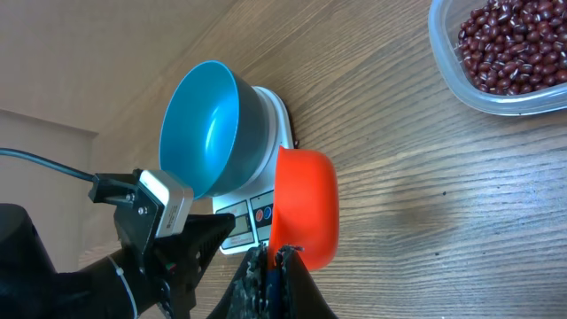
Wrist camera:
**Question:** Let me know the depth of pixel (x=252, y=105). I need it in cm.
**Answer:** 31.0

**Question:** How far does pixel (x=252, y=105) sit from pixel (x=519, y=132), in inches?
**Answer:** 9.2

